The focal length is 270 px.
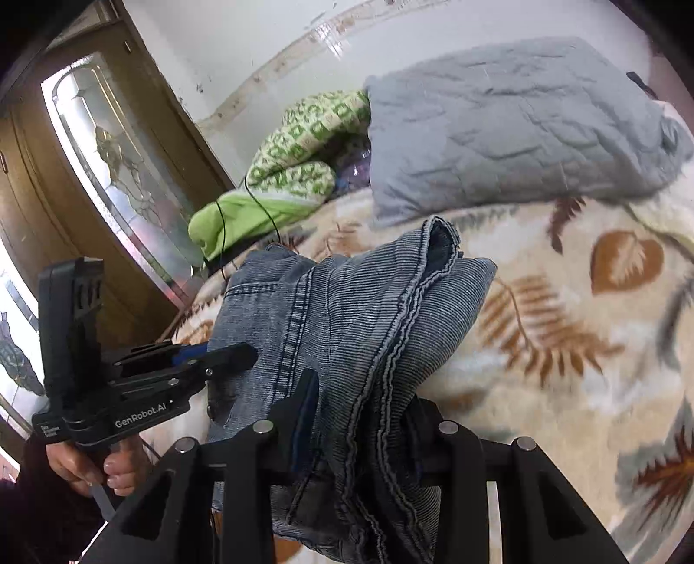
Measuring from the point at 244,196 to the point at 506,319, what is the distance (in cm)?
61.8

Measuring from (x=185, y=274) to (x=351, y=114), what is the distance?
0.912 m

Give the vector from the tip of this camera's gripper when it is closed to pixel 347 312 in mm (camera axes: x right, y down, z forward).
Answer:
(-3, -33, 4)

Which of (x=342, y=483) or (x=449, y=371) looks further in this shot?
(x=449, y=371)

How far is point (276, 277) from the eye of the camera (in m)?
0.192

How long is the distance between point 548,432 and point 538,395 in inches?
1.37

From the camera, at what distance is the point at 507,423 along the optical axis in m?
0.171

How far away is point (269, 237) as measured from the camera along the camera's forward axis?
0.621 metres

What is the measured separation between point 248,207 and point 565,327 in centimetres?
66.7

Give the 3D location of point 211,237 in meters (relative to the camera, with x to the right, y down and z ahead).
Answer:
(-0.395, -0.190, 0.660)

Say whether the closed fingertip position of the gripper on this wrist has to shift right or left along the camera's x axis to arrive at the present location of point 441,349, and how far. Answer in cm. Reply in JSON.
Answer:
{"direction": "right", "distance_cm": 3.4}

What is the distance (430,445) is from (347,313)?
77 millimetres

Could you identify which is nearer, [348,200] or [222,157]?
[348,200]

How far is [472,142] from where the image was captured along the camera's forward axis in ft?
1.070

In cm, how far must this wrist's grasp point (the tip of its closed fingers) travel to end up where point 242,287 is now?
12.2

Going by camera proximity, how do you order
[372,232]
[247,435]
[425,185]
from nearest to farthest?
[247,435], [425,185], [372,232]

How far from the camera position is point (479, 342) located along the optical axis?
239mm

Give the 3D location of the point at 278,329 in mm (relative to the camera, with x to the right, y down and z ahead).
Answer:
(-47, 16, 168)

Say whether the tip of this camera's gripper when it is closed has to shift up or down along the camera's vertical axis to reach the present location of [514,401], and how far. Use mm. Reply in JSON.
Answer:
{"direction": "down", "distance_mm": 42}

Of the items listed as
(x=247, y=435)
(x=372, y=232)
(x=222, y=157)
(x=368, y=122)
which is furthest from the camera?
(x=222, y=157)

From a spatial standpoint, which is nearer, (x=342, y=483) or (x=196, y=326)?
(x=342, y=483)

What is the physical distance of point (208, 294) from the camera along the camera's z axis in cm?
60.5

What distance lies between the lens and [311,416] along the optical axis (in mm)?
92

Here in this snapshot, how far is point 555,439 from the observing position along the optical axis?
5.40 inches

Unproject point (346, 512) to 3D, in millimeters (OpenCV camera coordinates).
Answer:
(-2, 91, 92)

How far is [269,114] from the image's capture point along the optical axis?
86.1 cm

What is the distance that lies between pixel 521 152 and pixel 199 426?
2.007 feet
